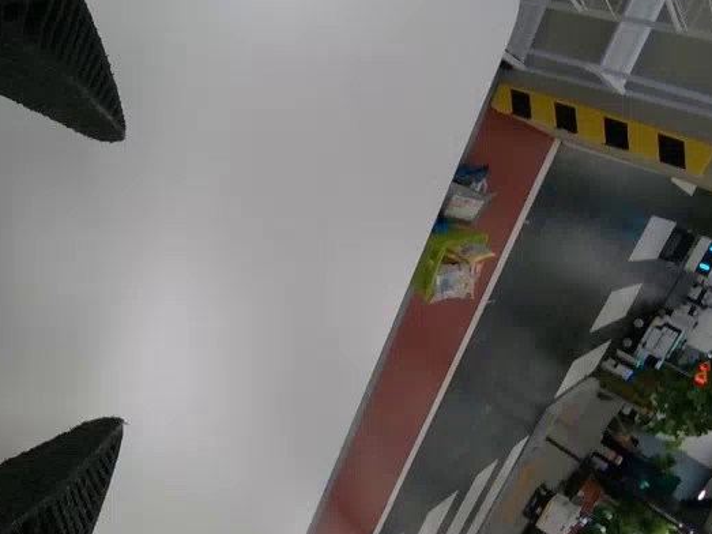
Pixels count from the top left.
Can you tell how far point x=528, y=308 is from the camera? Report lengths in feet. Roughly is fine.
13 feet

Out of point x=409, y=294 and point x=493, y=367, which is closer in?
Point x=409, y=294

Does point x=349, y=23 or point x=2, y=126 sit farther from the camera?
Point x=349, y=23

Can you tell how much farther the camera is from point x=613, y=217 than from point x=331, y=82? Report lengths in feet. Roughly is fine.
14 feet

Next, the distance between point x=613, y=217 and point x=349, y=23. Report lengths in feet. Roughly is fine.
16 feet

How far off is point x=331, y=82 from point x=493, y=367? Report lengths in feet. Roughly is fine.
13 feet

